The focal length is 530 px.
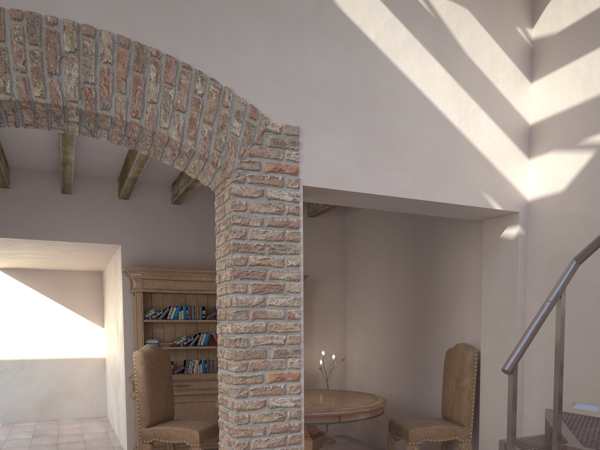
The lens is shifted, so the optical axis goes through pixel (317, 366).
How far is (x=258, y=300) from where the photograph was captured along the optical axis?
3.15 metres

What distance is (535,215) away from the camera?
399cm

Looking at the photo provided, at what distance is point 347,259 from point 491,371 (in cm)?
288

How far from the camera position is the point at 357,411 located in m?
4.16

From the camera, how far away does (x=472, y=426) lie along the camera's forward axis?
448 centimetres

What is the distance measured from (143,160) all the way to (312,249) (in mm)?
2605

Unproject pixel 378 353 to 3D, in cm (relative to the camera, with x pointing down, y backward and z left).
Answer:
(-15, -604, -69)

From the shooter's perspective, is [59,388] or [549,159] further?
[59,388]

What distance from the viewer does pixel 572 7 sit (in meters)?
3.64

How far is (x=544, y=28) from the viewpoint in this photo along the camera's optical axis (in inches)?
152

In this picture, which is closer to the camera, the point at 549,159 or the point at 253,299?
the point at 253,299

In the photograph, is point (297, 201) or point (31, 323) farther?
point (31, 323)

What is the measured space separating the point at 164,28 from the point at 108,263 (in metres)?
4.73

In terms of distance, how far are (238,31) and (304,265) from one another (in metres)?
3.49

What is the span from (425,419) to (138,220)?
141 inches

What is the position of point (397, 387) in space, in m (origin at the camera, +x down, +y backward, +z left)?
(0.22, -5.73, -0.86)

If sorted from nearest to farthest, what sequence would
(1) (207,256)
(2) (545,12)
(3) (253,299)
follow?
1. (3) (253,299)
2. (2) (545,12)
3. (1) (207,256)

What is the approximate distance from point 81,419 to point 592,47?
7.58 m

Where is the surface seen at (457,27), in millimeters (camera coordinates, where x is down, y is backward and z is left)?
(-2336, -3658, -960)

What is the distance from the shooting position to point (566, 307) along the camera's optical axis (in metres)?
3.77

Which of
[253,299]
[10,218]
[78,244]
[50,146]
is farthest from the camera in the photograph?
[78,244]

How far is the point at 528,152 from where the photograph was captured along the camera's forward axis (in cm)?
401

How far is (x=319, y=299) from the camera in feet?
21.5
